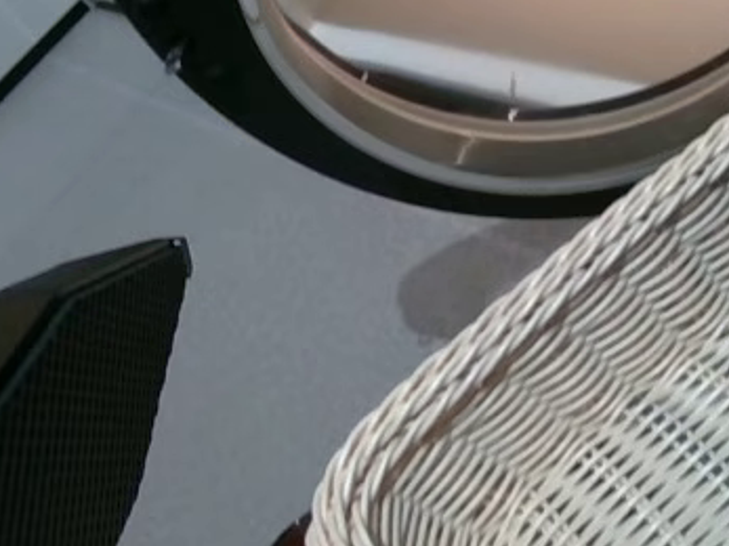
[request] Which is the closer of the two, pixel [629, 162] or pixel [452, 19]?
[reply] pixel [452, 19]
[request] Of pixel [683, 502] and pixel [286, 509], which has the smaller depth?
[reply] pixel [683, 502]
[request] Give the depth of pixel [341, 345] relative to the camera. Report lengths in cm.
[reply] 82.2
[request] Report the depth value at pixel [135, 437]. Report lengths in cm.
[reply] 9.9
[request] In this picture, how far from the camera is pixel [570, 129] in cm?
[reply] 33.7
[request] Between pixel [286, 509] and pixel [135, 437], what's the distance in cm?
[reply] 68.5
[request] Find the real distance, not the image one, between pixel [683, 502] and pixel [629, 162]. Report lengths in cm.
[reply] 15.4
